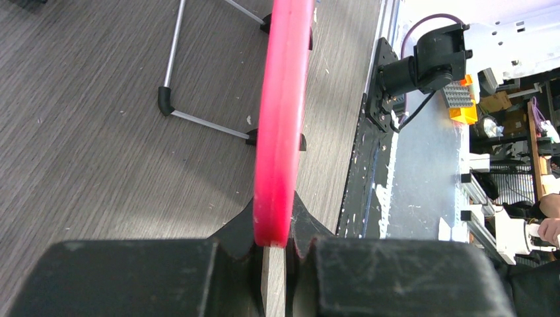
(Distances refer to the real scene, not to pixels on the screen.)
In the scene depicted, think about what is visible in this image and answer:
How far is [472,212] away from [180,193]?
842 mm

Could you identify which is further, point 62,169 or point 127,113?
point 127,113

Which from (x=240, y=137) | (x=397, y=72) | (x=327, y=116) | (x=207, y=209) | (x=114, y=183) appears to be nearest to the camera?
(x=114, y=183)

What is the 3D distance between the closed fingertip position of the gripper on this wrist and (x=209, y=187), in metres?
0.147

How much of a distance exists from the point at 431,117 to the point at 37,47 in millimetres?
780

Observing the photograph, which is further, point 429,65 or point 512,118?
point 512,118

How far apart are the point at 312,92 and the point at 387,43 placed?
28.8cm

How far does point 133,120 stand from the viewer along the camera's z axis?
24.0cm

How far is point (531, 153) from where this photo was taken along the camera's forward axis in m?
2.601

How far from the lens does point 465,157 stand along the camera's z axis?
2.948ft

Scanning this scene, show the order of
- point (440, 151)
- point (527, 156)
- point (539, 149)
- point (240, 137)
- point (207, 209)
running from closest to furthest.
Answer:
point (207, 209) → point (240, 137) → point (440, 151) → point (539, 149) → point (527, 156)

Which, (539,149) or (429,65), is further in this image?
(539,149)

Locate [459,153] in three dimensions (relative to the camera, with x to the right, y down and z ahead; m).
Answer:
(0.546, -0.021, 0.861)

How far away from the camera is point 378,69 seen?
1.771 feet

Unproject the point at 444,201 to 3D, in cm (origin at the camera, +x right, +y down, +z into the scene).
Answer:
(42.0, 10.3, 72.1)

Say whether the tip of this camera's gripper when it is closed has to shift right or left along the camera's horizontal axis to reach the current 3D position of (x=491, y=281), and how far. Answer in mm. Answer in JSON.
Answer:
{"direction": "right", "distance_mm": 27}

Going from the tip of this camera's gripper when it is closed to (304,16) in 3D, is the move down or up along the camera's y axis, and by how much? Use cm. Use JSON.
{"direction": "up", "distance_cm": 4.9}

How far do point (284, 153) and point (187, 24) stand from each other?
278 mm

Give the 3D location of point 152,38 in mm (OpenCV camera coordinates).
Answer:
(-116, -112, 260)

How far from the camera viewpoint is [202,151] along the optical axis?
0.918ft

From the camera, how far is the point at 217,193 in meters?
0.285

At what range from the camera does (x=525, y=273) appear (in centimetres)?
99.1

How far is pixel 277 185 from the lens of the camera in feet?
0.205

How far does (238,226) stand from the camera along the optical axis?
93mm

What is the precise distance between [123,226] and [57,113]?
3.78 inches

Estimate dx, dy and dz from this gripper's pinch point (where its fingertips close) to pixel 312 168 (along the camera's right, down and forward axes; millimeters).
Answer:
(47, -7, 239)

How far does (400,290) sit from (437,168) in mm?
789
